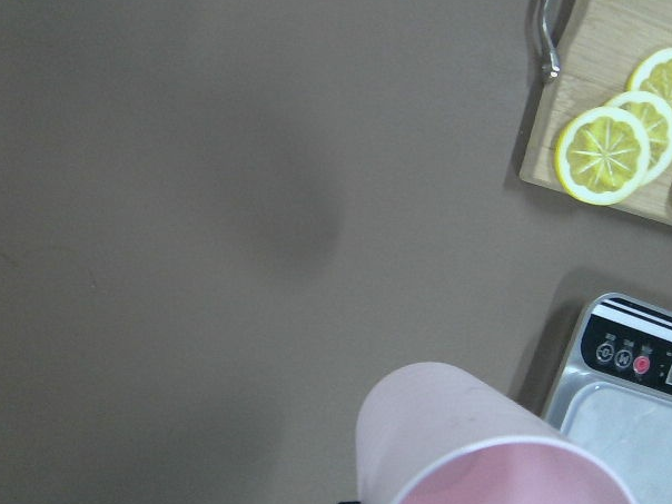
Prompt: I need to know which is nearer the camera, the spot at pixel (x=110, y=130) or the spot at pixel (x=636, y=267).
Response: spot at pixel (x=110, y=130)

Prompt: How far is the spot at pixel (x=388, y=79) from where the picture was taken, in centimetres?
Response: 30.5

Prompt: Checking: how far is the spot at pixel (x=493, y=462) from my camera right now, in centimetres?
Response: 20.5

